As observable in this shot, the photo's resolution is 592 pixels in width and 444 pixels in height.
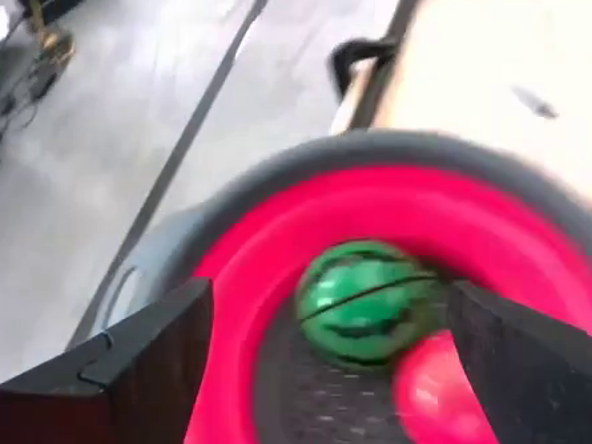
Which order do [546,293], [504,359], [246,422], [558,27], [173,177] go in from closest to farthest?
[504,359] → [546,293] → [246,422] → [558,27] → [173,177]

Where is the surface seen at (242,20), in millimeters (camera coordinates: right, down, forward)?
(-262, -986, 2098)

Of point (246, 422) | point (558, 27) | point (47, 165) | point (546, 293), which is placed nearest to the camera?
point (546, 293)

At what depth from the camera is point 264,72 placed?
6.117 feet

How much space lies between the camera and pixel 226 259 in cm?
21.4

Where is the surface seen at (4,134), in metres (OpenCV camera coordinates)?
(-1.626, -0.486, 2.366)

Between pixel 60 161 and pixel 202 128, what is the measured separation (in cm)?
79.8

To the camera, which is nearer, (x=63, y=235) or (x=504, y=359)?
(x=504, y=359)

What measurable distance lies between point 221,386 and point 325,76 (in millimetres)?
1659

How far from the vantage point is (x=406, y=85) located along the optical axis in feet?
1.57

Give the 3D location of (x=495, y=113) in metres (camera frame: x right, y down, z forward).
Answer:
(0.196, -0.107, 0.424)

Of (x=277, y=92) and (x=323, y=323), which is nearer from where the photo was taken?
(x=323, y=323)

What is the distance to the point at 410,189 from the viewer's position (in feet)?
0.66

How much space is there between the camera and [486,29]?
0.47 metres

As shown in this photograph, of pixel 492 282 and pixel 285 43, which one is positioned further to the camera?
pixel 285 43

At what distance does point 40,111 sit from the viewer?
235.2 cm

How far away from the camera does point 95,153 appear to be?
6.602 feet

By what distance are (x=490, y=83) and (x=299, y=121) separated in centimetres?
125.3

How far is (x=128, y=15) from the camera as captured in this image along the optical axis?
98.37 inches

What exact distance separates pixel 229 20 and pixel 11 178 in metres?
1.36

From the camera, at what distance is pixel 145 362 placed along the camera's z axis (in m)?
0.07

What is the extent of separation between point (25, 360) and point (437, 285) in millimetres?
1803

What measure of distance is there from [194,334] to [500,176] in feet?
0.44
